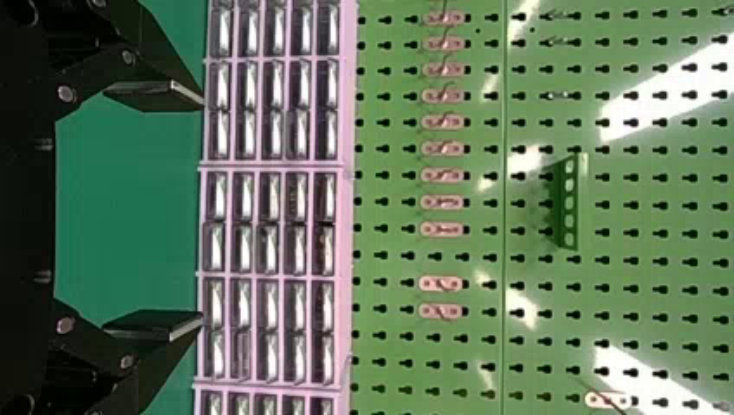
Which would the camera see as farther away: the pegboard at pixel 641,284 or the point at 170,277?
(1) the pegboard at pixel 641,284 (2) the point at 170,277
1

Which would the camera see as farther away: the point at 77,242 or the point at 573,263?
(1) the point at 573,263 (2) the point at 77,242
1

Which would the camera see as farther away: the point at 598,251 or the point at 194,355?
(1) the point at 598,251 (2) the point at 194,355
1

